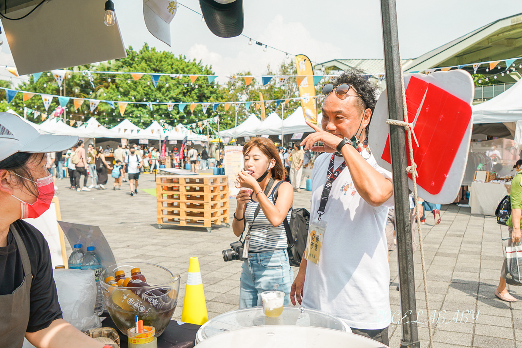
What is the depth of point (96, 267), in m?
2.027
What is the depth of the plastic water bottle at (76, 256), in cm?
206.4
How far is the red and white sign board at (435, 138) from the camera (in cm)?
100.6
